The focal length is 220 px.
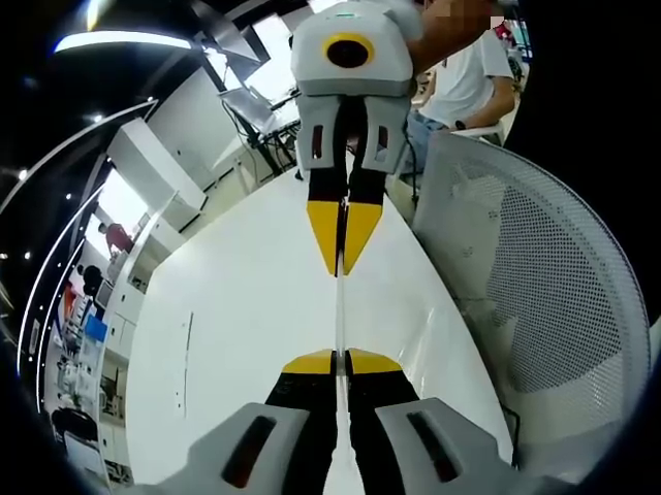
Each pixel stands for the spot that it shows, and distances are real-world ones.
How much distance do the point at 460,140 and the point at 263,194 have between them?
66.5cm

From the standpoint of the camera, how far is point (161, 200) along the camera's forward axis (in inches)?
122.33

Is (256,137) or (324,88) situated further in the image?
(256,137)

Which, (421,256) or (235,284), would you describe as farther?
(235,284)

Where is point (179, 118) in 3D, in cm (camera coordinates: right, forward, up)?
(-333.6, 310.4, 279.8)

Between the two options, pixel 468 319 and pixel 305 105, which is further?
pixel 468 319

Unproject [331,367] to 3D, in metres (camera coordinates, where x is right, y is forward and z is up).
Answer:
(-0.002, 0.088, -0.053)

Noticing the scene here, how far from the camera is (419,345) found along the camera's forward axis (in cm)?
24.6

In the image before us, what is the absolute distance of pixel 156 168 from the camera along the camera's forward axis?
2.740 metres

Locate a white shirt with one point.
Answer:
(470,77)

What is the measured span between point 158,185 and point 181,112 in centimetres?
170.2

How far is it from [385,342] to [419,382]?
73mm

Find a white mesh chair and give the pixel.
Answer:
(537, 299)

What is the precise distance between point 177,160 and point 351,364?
216.34 inches

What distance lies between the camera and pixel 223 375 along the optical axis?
1.116 feet

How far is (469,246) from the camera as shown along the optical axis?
0.828 feet

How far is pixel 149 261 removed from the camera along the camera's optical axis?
2.361 metres

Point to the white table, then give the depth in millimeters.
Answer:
(238,309), 434 millimeters

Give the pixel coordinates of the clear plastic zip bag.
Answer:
[343, 309]

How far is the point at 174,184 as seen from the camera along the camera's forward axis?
3106 mm

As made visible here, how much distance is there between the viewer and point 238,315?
426mm
